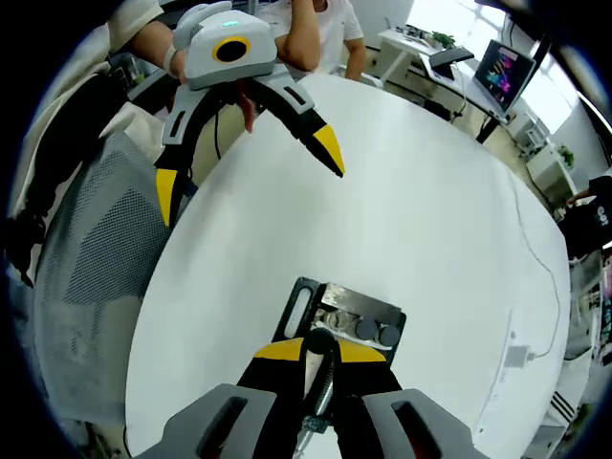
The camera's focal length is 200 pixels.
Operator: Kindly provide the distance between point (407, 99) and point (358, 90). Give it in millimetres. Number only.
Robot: 2252
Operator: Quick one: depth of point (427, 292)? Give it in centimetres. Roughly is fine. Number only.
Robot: 23
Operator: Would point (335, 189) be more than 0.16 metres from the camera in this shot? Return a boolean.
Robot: true
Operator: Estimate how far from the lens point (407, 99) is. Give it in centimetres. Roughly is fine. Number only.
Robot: 184
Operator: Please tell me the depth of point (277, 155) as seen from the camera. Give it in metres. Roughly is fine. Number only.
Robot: 0.28
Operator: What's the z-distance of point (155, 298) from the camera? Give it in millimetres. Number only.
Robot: 193
